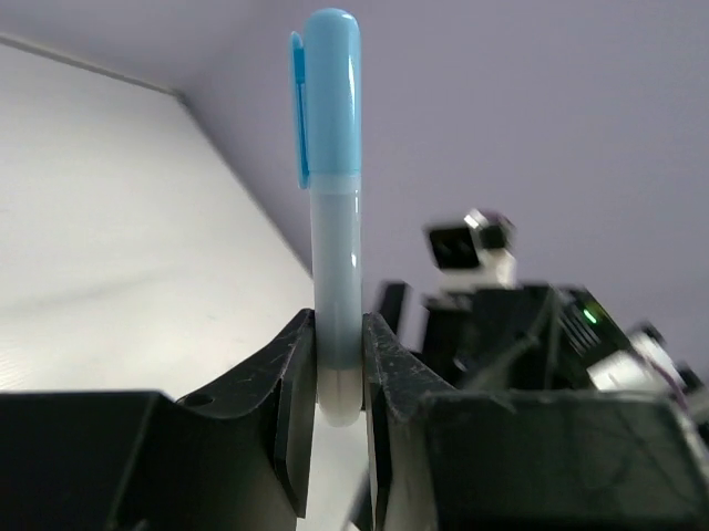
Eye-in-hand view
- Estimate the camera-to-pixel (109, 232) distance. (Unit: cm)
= 47.4
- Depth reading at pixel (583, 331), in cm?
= 31.3
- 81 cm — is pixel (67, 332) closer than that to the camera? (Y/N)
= Y.
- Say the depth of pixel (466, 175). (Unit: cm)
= 76.3
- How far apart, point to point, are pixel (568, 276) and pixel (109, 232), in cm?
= 70.0
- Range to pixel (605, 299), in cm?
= 74.3
